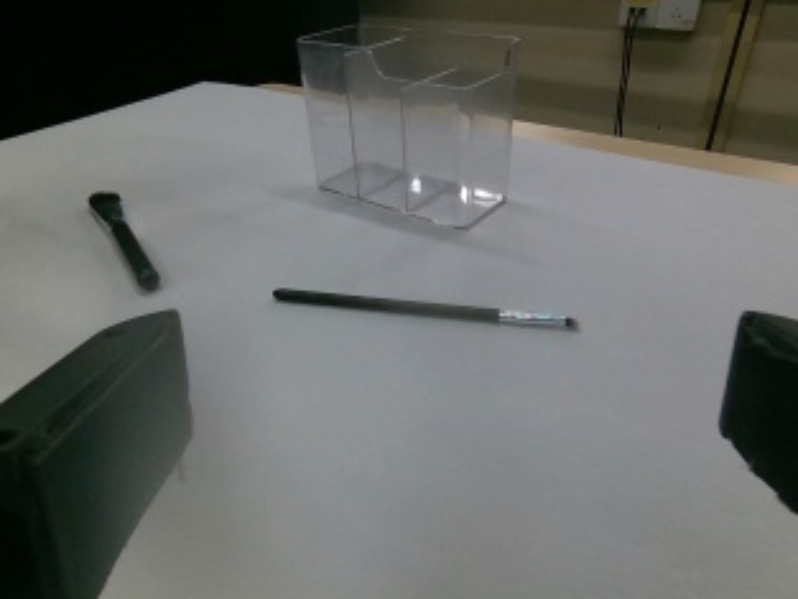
Is it wrong to say that the thin brush seen at column 419, row 307 sits left of the short brush seen at column 126, row 240 from the camera's point of view?
yes

A curtain drawn sideways across the camera's view hides the short brush seen at column 126, row 240 sooner than the thin brush seen at column 419, row 307. Was it drawn from the right or left?
left

